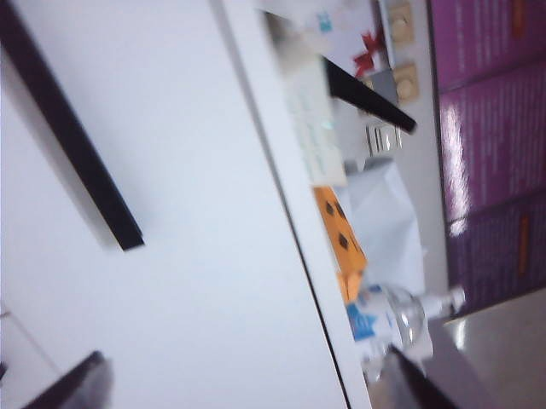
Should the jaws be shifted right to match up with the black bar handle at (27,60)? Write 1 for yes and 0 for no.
0
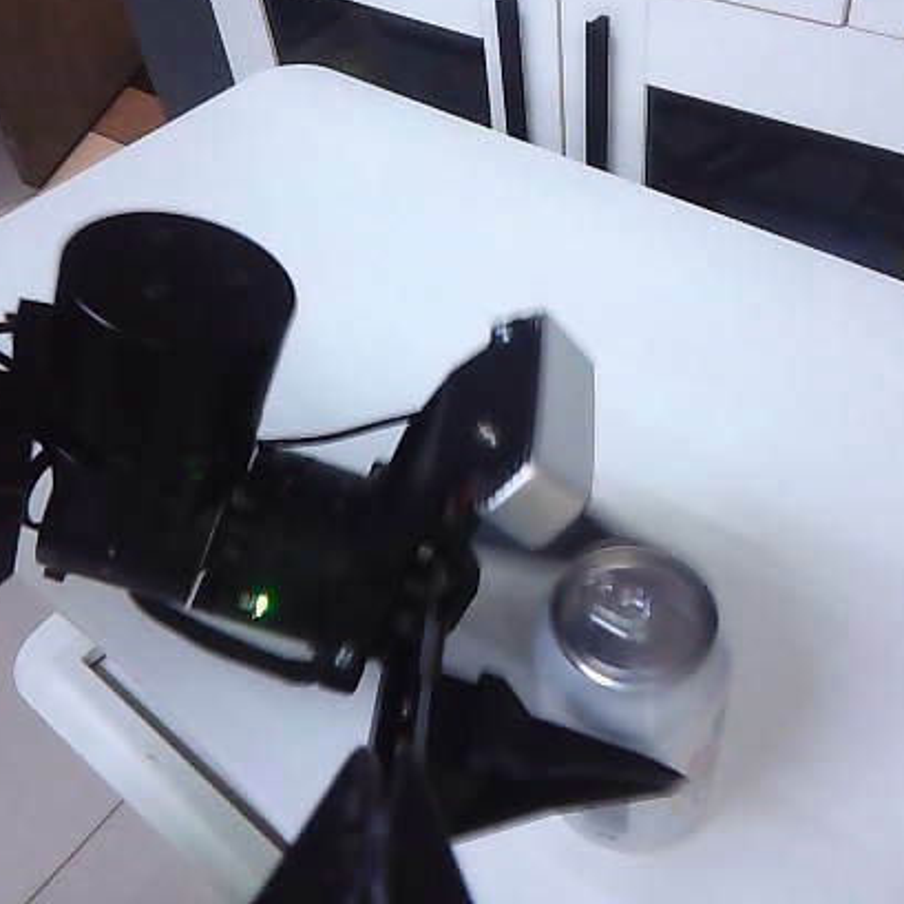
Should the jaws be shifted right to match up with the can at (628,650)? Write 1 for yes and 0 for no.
1
